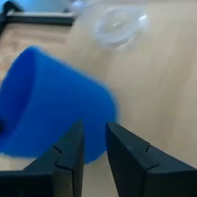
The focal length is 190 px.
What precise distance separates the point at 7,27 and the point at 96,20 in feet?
1.54

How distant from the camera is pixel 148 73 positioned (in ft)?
0.70

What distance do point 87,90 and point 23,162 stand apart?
1.069ft

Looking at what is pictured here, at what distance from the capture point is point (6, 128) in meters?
0.17

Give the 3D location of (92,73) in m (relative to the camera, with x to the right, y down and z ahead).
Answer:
(-0.008, -0.031, 0.243)

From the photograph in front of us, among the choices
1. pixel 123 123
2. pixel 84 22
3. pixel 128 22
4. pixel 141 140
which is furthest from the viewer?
pixel 84 22

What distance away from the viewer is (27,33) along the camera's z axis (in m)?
0.56

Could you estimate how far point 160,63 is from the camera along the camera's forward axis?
21.3 cm

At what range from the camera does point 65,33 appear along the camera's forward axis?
1.614ft

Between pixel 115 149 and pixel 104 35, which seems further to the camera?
pixel 104 35

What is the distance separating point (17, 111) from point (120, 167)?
0.12m

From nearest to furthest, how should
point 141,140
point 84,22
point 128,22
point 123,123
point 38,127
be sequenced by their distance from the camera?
point 141,140 < point 38,127 < point 123,123 < point 128,22 < point 84,22

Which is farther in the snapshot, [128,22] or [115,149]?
[128,22]

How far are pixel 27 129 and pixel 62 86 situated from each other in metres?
0.04

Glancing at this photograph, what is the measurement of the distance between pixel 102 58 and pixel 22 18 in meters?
0.45

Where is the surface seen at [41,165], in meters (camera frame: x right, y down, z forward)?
(-0.018, 0.021, 0.059)

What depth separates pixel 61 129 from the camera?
146 millimetres

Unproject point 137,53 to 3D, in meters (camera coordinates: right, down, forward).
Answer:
(0.044, -0.052, 0.227)

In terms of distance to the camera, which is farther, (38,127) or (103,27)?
(103,27)

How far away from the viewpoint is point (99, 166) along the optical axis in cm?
20.3

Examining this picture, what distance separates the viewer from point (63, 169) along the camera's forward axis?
57 millimetres

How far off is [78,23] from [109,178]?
0.21 m

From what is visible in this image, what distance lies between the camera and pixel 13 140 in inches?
5.25
